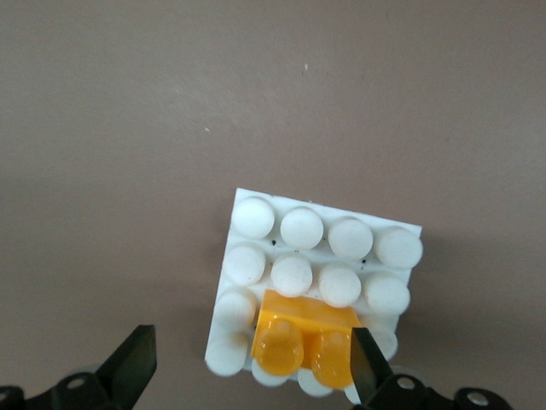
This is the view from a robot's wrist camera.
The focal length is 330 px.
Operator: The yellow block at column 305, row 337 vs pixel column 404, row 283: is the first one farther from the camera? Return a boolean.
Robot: False
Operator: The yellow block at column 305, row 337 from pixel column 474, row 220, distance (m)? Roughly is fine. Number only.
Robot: 0.14
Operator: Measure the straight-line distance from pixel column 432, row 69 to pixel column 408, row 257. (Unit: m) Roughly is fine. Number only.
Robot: 0.12
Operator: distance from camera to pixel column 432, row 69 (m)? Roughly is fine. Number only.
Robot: 0.21
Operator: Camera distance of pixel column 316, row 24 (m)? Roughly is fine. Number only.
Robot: 0.21
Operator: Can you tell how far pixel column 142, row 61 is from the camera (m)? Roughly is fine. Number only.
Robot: 0.22
